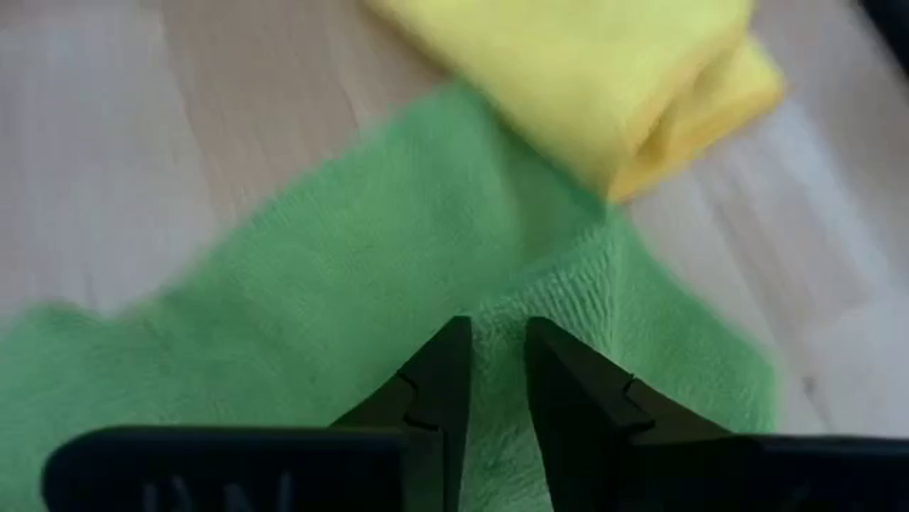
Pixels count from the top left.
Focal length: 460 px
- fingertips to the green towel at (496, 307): 0.0 cm left / 0.2 cm up / 1.3 cm forward
